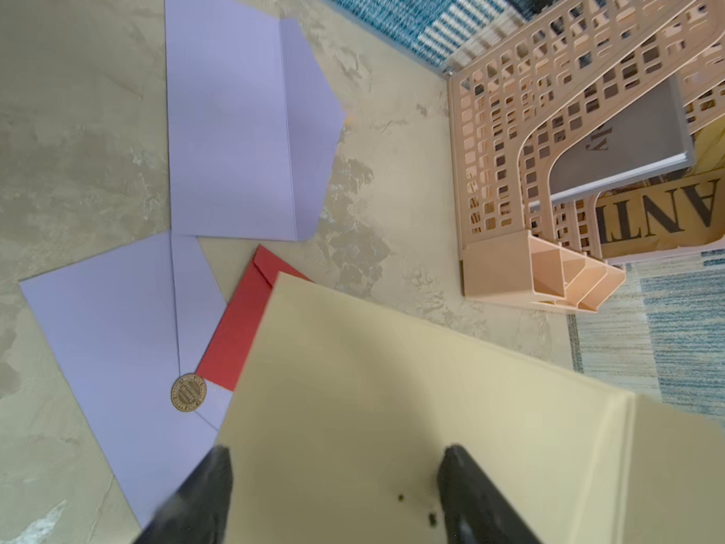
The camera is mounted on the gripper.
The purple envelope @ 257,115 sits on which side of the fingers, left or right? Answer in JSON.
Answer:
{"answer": "left"}
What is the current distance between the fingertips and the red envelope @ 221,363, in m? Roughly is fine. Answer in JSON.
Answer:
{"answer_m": 0.20}
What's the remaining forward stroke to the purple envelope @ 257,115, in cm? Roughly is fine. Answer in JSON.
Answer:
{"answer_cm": 28}
